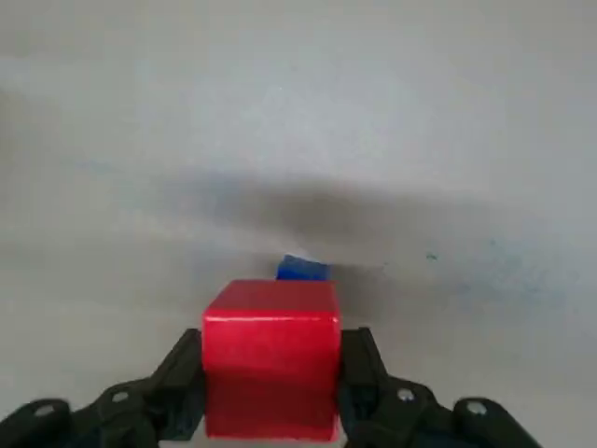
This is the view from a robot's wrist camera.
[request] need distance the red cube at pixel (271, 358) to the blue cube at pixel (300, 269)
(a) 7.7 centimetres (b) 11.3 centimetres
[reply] b
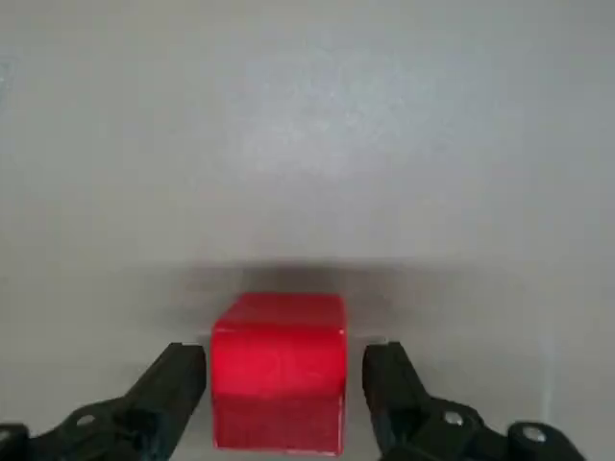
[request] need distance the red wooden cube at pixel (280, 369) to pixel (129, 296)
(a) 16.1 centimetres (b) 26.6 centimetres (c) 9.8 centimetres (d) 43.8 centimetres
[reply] c
